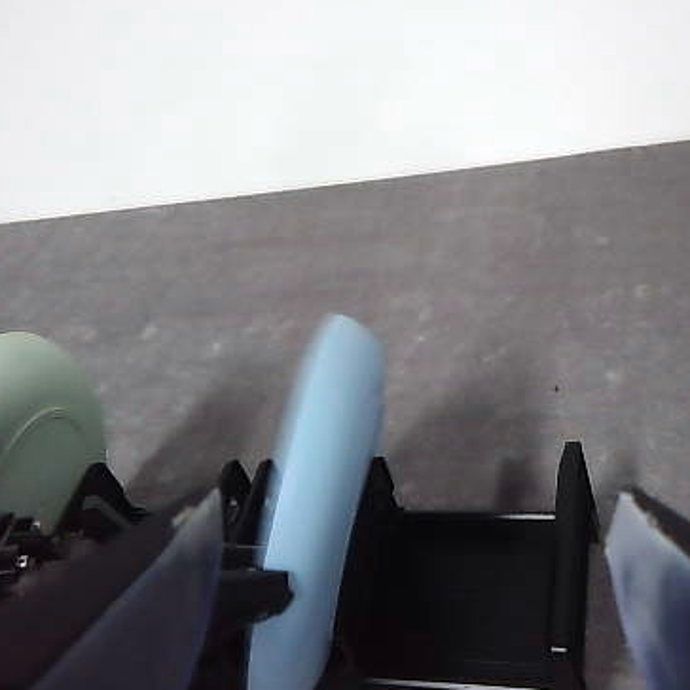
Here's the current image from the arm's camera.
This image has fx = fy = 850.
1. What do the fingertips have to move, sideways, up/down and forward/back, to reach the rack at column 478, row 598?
right 0.034 m, down 0.238 m, forward 0.281 m
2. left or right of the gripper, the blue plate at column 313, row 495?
left
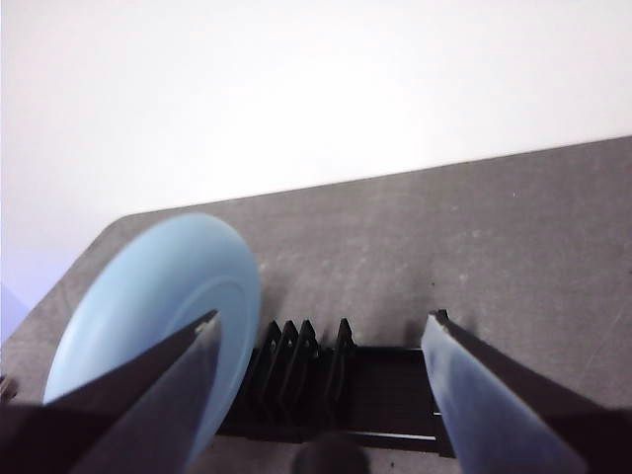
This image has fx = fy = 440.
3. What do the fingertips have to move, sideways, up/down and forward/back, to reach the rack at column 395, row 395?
right 0.080 m, down 0.272 m, forward 0.281 m
